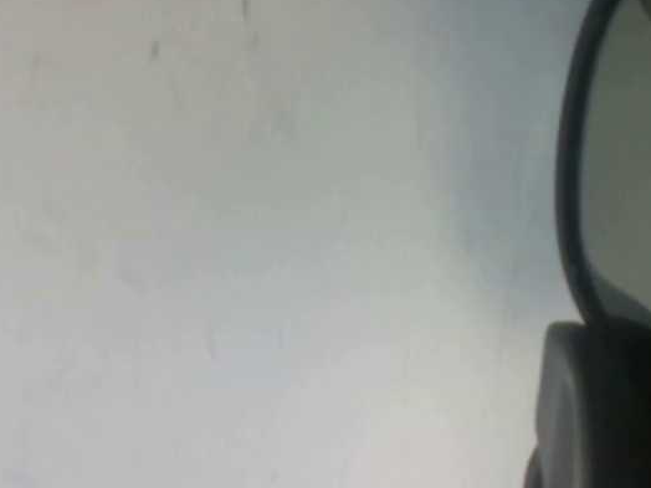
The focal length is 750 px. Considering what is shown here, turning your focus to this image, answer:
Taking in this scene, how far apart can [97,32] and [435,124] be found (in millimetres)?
87

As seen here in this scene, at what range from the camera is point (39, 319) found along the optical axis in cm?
21.8

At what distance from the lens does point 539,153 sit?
0.630 feet

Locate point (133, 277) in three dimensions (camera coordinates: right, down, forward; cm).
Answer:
(-5.3, 0.9, 21.1)

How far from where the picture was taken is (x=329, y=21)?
18.5 cm

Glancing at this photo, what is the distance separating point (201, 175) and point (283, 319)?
47mm

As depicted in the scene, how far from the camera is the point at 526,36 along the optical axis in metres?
0.182

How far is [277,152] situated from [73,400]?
98mm

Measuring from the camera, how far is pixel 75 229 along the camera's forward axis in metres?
0.208

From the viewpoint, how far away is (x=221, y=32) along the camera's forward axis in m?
0.188

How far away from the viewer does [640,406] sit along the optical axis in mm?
81

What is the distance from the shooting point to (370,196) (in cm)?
20.0

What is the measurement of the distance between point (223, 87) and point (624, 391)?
0.135 meters

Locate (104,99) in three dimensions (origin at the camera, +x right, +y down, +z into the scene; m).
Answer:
(-0.056, -0.037, 0.195)

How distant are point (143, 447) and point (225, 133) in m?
0.101

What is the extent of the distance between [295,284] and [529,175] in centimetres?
7.0

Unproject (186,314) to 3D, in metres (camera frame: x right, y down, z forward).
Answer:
(-0.039, 0.020, 0.214)

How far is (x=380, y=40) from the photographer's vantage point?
185 millimetres
